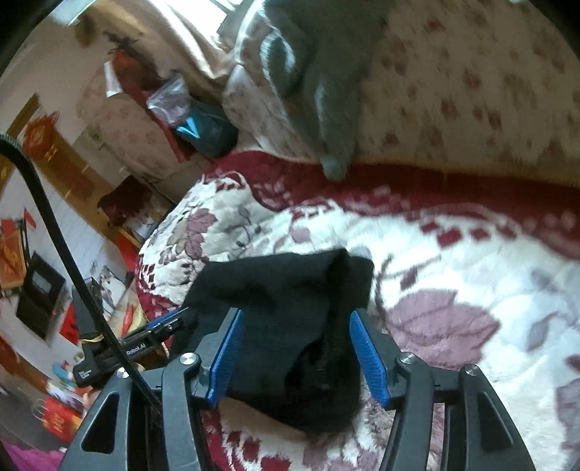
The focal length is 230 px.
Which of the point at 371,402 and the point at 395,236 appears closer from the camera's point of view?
the point at 371,402

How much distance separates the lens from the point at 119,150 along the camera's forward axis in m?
1.217

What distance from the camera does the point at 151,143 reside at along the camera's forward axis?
1194 millimetres

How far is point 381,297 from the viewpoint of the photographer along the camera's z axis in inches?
7.22

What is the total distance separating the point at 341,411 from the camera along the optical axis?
0.120 metres

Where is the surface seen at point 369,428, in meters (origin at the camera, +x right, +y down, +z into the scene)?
(0.054, 0.129, 0.107)

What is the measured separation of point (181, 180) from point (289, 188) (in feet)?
3.732

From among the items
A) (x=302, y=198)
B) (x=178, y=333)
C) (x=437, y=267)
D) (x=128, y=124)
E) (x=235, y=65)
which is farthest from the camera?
(x=128, y=124)

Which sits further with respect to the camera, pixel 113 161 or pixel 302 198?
pixel 113 161

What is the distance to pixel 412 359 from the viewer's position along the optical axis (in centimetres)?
6.7

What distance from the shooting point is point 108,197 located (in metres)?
1.138

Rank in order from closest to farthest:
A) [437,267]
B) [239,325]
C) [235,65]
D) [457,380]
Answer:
[457,380] < [239,325] < [437,267] < [235,65]

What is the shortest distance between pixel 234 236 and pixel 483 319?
17.79 inches

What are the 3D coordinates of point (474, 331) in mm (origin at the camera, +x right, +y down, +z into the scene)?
(129, 64, 111)

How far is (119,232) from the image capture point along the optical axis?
1.205 m

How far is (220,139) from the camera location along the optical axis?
938 millimetres

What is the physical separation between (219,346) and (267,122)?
0.597m

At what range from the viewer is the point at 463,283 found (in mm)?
143

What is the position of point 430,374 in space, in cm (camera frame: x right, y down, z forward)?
(4.9, 4.7, 5.7)

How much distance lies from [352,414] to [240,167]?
555 millimetres

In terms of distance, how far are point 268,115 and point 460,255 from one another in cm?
55.6

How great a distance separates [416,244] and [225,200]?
16.40 inches

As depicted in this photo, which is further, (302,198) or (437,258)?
(302,198)
